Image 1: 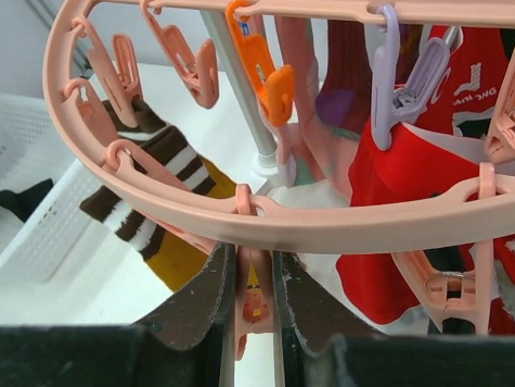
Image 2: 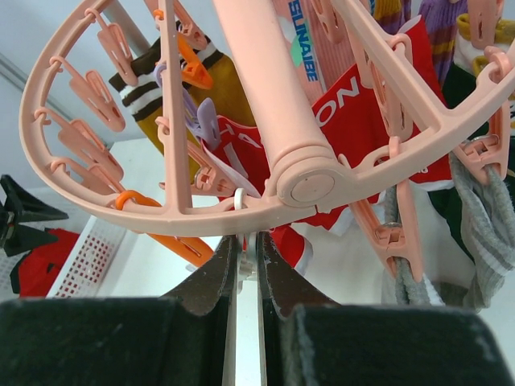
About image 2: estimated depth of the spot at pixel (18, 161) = 77.2cm
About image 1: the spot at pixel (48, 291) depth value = 57.2cm
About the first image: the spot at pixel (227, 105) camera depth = 67.5cm
